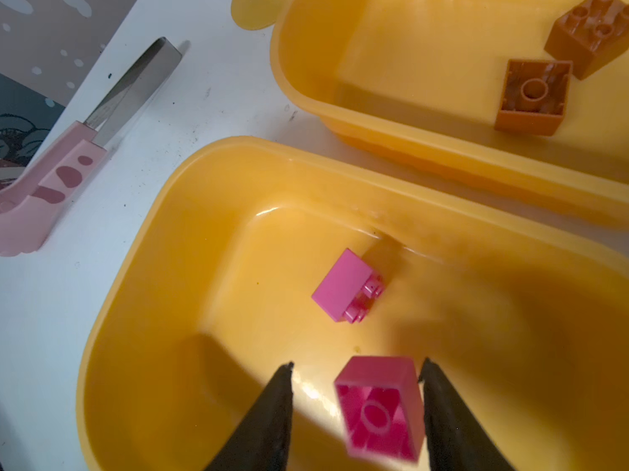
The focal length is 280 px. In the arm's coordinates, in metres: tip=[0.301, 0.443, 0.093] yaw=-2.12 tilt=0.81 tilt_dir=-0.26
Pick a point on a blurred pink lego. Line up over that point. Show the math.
Blurred pink lego: pixel (378, 406)
Where the gripper would land: (379, 364)
Error right in the image ≈ -0.001 m
Error up in the image ≈ -0.014 m
Image right, in the arm's axes = (cos(yaw), sin(yaw)) = (cos(-2.12), sin(-2.12)) = (-0.522, -0.853)
Image up, in the arm's axes = (-sin(yaw), cos(yaw)) = (0.853, -0.522)
Move = error right * image right + error up * image up = -0.001 * (-0.522, -0.853) + (-0.014) * (0.853, -0.522) = (-0.011, 0.008) m
New position = tip + move = (0.301, 0.443) + (-0.011, 0.008) = (0.290, 0.451) m
Distance to move = sqrt((-0.011)^2 + 0.008^2) = 0.014 m
Lined up to begin with (within 0.02 m)? 0.014 < 0.02, so yes
